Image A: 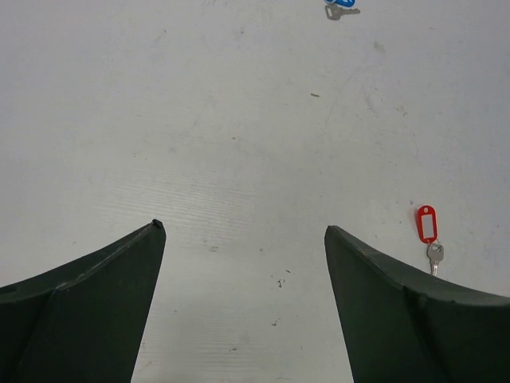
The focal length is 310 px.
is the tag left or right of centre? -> right
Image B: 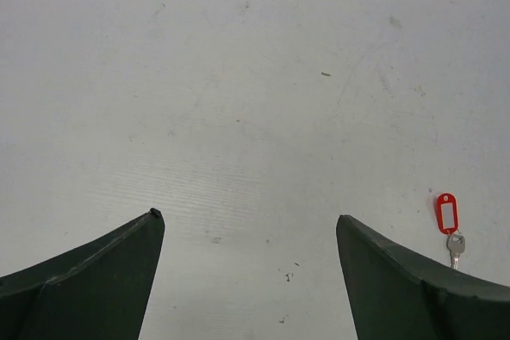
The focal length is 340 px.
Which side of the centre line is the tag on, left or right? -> right
